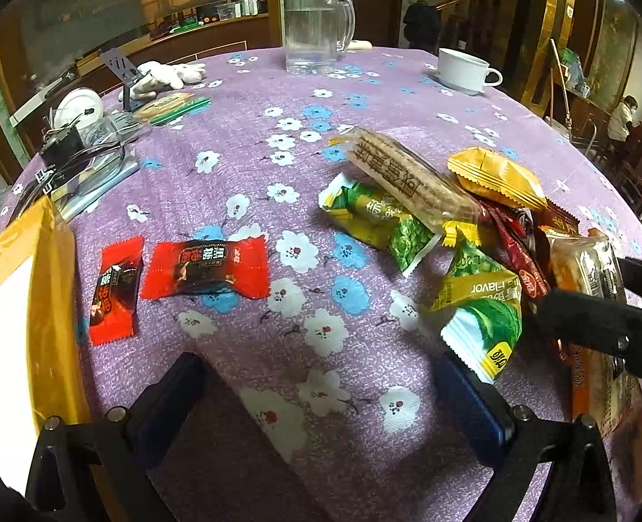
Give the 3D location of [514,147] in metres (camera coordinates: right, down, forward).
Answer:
(0.220, -0.133, 0.238)

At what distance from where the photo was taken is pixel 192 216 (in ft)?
0.517

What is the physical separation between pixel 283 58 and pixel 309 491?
22.24 inches

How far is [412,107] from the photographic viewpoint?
27.3 cm

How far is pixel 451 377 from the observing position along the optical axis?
0.292 ft

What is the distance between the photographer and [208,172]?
0.609 ft

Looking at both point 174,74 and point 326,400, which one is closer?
point 326,400

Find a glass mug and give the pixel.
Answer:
(315, 27)

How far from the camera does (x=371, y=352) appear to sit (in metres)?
0.111

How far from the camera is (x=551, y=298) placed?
76mm

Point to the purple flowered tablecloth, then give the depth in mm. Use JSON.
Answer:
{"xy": [253, 161], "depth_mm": 192}

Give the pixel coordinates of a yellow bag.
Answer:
(34, 304)

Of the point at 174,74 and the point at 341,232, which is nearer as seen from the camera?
the point at 341,232

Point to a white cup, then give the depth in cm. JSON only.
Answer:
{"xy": [463, 71], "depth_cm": 30.5}

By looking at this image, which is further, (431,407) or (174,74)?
(174,74)

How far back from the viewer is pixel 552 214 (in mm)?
109

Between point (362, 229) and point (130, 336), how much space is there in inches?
5.09

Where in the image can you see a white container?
(78, 111)

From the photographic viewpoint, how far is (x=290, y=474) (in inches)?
3.16

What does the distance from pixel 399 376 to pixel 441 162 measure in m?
0.174

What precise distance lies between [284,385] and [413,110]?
300mm

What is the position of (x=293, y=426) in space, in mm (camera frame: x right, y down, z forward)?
(-11, 63, 92)

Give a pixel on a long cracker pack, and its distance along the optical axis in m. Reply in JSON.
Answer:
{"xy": [404, 178], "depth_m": 0.123}
